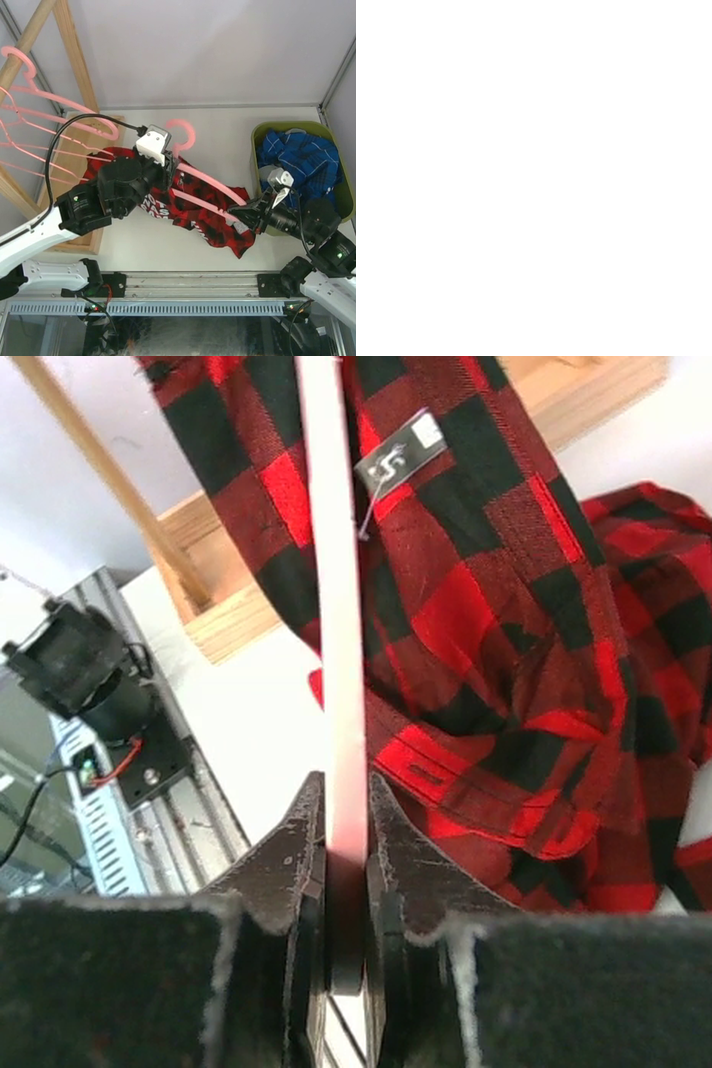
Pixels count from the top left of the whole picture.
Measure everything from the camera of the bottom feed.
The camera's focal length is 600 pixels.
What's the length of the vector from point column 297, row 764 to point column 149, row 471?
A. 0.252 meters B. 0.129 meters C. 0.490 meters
C. 0.490 meters
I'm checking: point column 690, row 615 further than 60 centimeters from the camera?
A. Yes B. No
B. No
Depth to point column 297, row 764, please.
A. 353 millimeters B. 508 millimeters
B. 508 millimeters
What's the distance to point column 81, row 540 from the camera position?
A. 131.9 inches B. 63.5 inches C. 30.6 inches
C. 30.6 inches
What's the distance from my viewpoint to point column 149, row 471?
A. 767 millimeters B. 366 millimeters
A. 767 millimeters
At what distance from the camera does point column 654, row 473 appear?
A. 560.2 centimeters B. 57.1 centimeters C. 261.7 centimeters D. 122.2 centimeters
B. 57.1 centimeters
